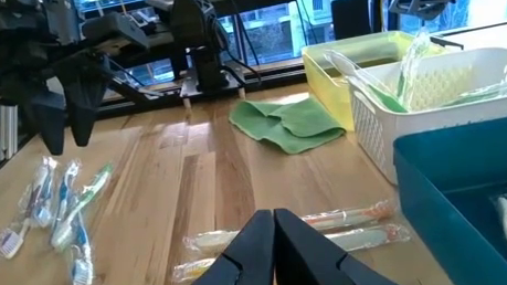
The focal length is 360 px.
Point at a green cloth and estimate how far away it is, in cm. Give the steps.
Location: (296, 125)
Edge pixels: (239, 129), (338, 123)
Size in the image = sqrt((338 - 239)^2 + (129 - 123)^2) = 99 px
Real size: about 14.8 cm
Depth = focal length * real size / size in the image = 360 * 14.8 / 99 = 53.8 cm
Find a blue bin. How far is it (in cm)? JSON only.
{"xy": [455, 161], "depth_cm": 33.0}
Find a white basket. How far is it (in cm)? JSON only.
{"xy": [455, 72], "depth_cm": 44.1}
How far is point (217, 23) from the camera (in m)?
0.647
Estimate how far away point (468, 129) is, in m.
0.318
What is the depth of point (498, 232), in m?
0.288
